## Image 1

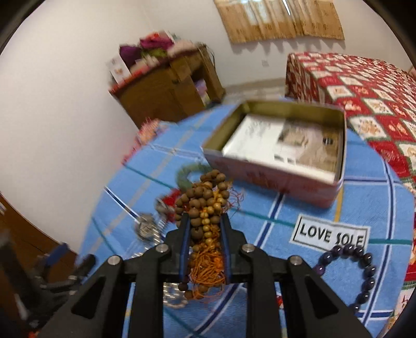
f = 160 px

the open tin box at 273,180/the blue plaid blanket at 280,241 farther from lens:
open tin box
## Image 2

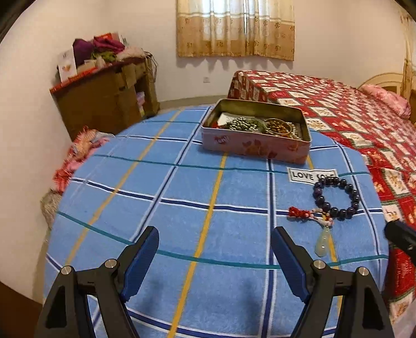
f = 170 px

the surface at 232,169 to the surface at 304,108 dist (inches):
18
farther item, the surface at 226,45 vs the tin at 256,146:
surface at 226,45
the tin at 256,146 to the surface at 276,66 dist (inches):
90
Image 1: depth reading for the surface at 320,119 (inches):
8
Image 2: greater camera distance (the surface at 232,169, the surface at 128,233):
surface at 232,169
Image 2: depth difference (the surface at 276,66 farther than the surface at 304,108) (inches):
55
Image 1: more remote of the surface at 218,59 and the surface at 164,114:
surface at 218,59
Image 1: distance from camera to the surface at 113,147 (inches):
46
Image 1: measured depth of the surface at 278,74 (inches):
62
